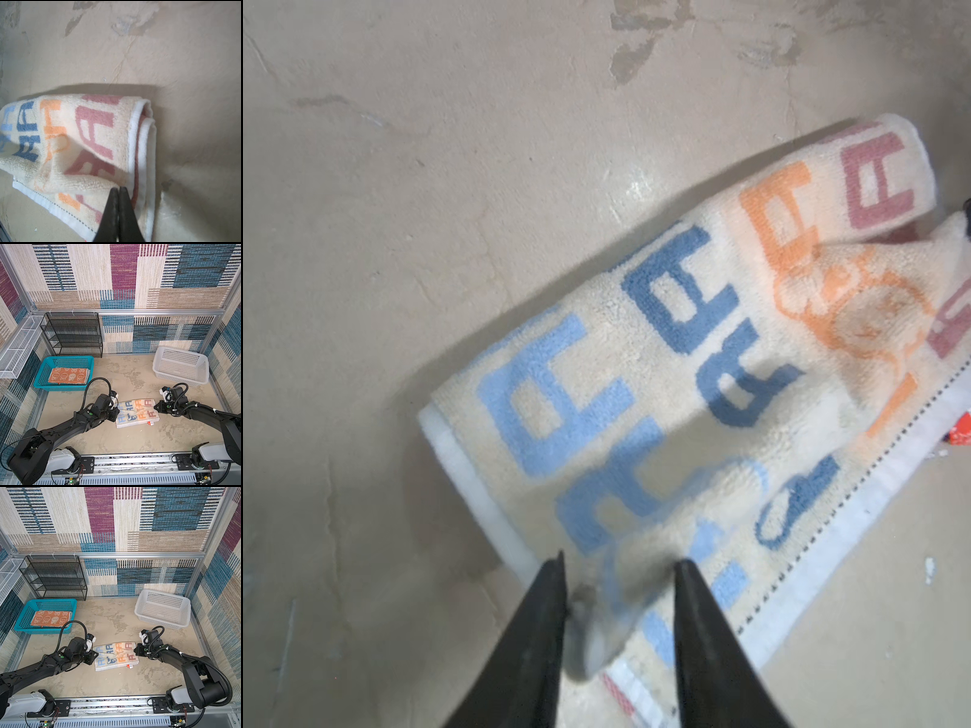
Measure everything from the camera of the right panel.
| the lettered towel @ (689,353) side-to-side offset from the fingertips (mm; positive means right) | 26 |
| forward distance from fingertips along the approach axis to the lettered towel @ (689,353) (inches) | 2.9 |
